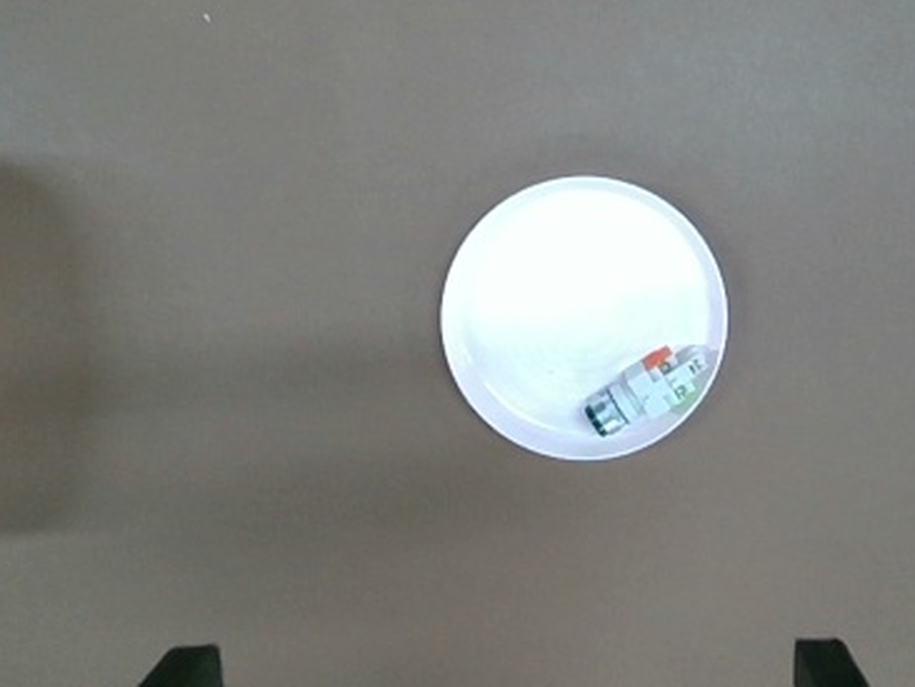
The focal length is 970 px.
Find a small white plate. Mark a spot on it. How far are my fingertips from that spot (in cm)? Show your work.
Where the fingertips would meet: pixel (509, 660), depth: about 16.4 cm
Small white plate: pixel (581, 278), depth: about 63.3 cm
Forward = object depth - fingertip depth = 63.3 - 16.4 = 46.9 cm
Right of the fingertips: about 1.6 cm
Down from the fingertips: about -7.9 cm
Straight-line distance = sqrt(forward^2 + right^2 + down^2) = sqrt(46.9^2 + 1.6^2 + (-7.9)^2) = 47.6 cm
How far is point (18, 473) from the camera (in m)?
0.66
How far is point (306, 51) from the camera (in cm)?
62.2
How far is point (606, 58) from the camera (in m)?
0.62
